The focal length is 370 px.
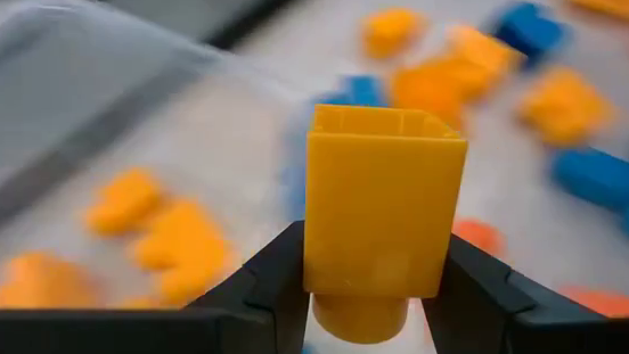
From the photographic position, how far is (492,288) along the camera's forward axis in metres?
0.065

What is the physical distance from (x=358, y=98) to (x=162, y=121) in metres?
0.183

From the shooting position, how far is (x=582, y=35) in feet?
1.351

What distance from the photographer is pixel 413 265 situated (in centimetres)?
8.0

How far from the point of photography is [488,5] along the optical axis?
1.392ft

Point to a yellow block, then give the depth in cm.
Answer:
(383, 213), 7.6 cm

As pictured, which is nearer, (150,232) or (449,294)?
(449,294)

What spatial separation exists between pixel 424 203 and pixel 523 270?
283 mm

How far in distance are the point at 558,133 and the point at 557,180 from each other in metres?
0.043

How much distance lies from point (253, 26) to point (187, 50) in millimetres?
74

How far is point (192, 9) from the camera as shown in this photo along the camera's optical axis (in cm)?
39.7

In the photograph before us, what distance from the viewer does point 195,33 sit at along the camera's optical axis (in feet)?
1.250

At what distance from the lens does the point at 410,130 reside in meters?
0.100

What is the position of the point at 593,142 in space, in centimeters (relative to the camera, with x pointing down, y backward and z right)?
(-3.4, -35.6, 27.4)

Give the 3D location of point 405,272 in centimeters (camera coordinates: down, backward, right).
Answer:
(2.1, -8.1, 2.0)

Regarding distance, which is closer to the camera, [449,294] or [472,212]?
[449,294]

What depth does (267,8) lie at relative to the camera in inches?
15.56

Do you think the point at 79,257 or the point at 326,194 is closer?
the point at 326,194
